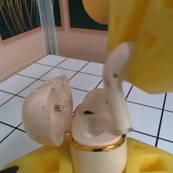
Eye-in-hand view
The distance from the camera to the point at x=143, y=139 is 376mm.
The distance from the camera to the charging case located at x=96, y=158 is 64mm.
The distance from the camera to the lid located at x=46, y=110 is 68mm.
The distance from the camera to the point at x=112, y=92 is 63mm.
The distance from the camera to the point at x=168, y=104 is 470mm.
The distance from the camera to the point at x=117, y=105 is 65mm.
